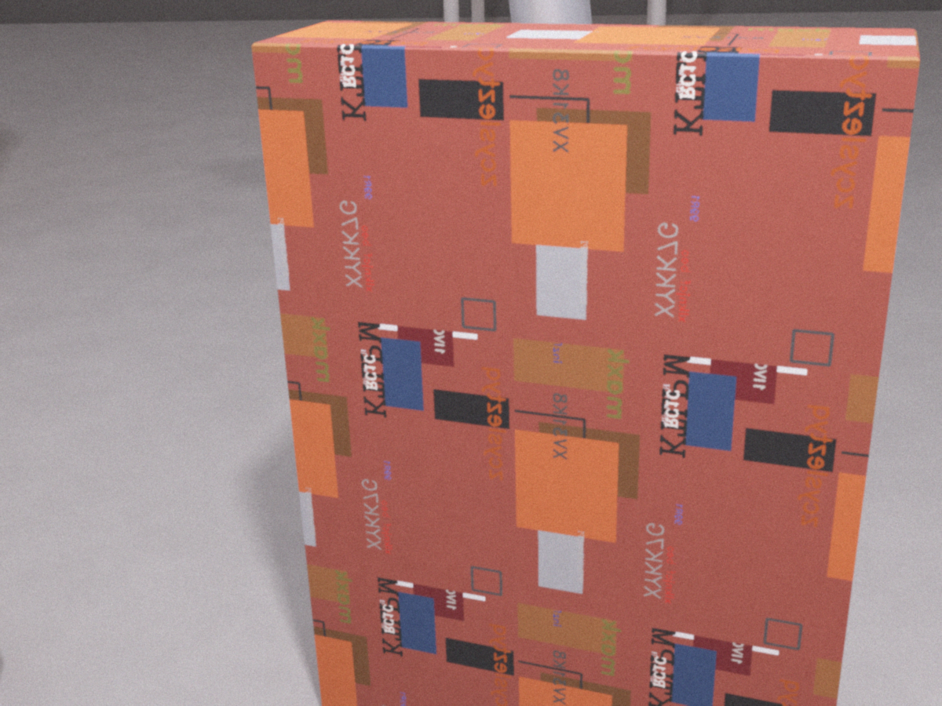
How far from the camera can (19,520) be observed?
618 mm

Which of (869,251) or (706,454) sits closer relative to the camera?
(869,251)

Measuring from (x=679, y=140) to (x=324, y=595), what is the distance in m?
0.230

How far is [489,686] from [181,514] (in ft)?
0.833

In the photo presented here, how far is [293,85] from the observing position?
359mm

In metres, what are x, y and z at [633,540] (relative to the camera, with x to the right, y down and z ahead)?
(0.056, 0.065, 0.384)

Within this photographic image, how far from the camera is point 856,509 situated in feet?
1.156

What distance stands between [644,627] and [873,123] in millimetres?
192

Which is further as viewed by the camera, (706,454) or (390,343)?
(390,343)

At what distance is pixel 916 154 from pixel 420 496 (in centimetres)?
108.4

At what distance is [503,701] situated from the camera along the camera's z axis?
1.420 feet

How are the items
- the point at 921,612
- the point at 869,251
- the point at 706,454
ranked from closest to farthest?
the point at 869,251, the point at 706,454, the point at 921,612

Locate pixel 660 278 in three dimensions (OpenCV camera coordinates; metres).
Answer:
(0.059, -0.023, 0.344)

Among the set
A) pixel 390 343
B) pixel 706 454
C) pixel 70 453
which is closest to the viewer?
pixel 706 454

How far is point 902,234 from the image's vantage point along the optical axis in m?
1.031

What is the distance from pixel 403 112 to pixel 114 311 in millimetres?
625

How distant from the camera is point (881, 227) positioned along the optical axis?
31.6cm

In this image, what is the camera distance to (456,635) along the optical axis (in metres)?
0.428

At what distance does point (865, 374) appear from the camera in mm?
334

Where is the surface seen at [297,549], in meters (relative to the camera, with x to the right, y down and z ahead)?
(-0.091, 0.103, 0.584)

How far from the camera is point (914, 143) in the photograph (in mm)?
1348

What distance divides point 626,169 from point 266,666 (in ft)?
0.953

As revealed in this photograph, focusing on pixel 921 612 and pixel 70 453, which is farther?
pixel 70 453
